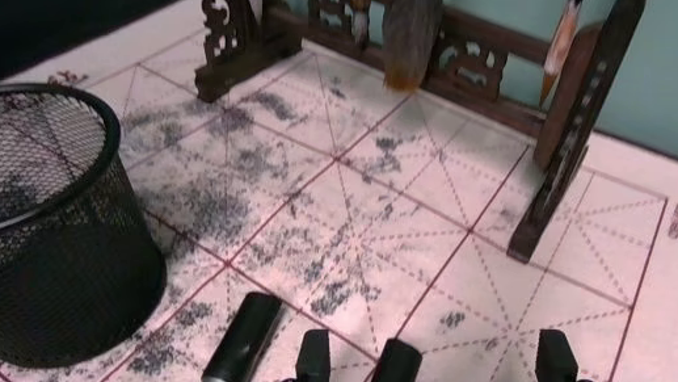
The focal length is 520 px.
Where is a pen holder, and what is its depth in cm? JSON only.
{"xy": [60, 219], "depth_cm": 18.8}
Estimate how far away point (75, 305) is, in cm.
21.4
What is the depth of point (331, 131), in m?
0.362
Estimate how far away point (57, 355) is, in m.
0.227
